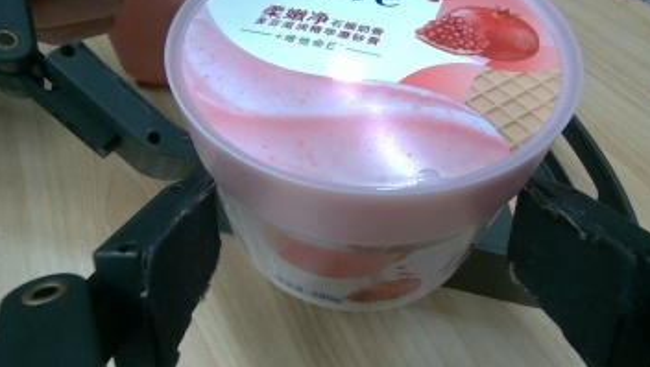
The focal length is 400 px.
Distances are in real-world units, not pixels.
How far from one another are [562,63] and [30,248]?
237 mm

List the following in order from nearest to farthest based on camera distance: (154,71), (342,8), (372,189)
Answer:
1. (372,189)
2. (342,8)
3. (154,71)

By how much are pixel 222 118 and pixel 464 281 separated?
154mm

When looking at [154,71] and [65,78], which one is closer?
[65,78]

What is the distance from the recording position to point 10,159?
0.233 m

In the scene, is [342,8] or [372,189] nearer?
[372,189]

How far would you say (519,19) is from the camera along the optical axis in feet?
0.272

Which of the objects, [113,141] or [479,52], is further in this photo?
[113,141]

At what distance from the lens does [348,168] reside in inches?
2.52

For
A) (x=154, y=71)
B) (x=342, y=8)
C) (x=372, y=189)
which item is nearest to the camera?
(x=372, y=189)

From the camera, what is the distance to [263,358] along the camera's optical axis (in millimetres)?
174

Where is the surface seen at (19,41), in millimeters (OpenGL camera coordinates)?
(-69, 32, -89)

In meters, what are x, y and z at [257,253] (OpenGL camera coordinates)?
(-0.016, -0.017, -0.097)

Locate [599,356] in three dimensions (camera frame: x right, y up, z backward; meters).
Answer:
(0.048, -0.031, -0.070)

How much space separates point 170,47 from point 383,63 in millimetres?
42

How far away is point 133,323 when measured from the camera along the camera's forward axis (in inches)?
2.49

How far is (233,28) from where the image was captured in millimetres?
82

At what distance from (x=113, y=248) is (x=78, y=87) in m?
0.051

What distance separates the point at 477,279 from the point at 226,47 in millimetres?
153

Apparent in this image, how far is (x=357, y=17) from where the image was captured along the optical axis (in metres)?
0.084

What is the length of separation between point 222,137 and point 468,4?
6.0cm

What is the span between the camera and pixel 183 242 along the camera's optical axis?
7.3 cm

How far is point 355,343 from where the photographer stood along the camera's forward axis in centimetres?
18.0
